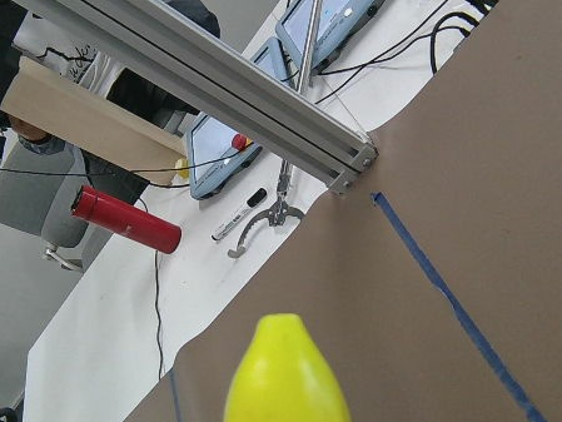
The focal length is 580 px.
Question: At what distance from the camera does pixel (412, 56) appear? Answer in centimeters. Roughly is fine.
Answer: around 85 centimeters

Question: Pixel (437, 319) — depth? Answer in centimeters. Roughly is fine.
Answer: around 51 centimeters

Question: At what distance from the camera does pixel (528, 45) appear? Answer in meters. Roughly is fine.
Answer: around 0.56 meters

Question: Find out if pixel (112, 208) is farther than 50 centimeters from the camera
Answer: yes

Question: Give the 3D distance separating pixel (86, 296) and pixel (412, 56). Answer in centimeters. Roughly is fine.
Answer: around 103 centimeters

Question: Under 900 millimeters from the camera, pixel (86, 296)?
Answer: no

